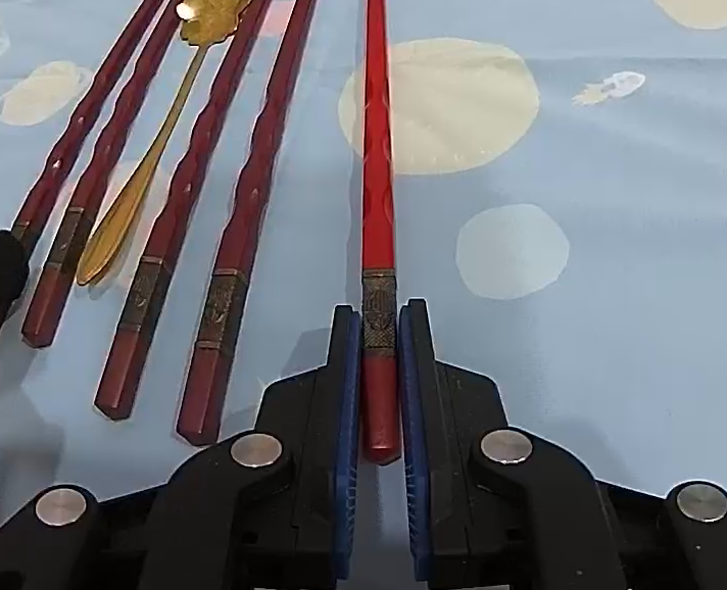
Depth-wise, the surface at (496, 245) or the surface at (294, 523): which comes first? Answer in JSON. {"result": "surface at (294, 523)"}
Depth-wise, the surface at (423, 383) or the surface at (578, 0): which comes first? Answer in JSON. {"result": "surface at (423, 383)"}
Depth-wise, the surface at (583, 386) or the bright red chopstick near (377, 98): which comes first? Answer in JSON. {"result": "surface at (583, 386)"}
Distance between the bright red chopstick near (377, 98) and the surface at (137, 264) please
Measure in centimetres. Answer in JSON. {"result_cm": 7.7}
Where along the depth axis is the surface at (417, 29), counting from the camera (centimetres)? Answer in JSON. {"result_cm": 17.6}
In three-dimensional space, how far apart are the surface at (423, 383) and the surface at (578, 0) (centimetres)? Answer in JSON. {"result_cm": 13.6}
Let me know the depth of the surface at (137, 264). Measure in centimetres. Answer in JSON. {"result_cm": 15.6}
